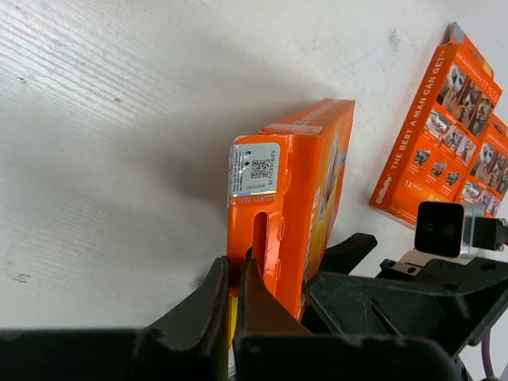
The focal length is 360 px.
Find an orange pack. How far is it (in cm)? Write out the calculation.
Location: (437, 145)
Edge pixels: (404, 220), (477, 52)
Span in pixels = √((477 − 404)² + (220 − 52)²) = 183 px
Real span ≈ 19.6 cm
Distance from the camera = focal length × real span ÷ span in pixels = 360 × 19.6 ÷ 183 = 38.6 cm
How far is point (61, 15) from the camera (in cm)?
20.2
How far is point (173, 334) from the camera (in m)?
0.073
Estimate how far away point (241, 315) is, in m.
0.087
